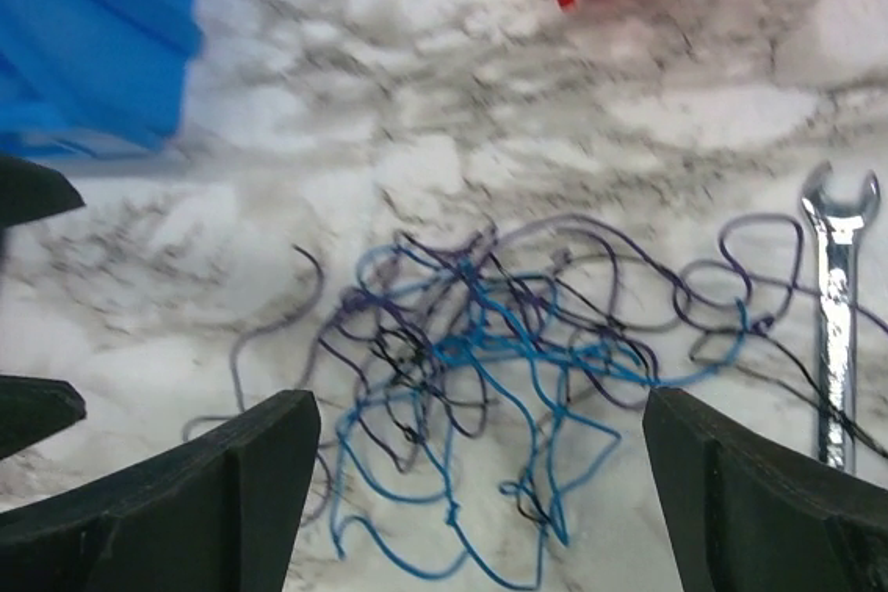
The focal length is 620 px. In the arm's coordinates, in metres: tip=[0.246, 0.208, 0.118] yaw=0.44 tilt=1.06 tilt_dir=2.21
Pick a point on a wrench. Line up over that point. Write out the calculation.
Wrench: at (840, 224)
Going straight down, the gripper lands at: (575, 407)
Offset right in the picture: about 0.098 m
Offset up in the picture: about 0.062 m
Picture right, in the arm's axes = (cos(yaw), sin(yaw)) = (cos(0.44), sin(0.44)) = (0.905, 0.426)
Picture up, in the arm's axes = (-sin(yaw), cos(yaw)) = (-0.426, 0.905)
Move = offset right * picture right + offset up * picture up = 0.098 * (0.905, 0.426) + 0.062 * (-0.426, 0.905) = (0.062, 0.098) m
New position = tip + move = (0.246, 0.208) + (0.062, 0.098) = (0.308, 0.306) m
Length of the move = sqrt(0.062^2 + 0.098^2) = 0.116 m
Already lined up (within 0.02 m)? 0.116 >= 0.02, so no
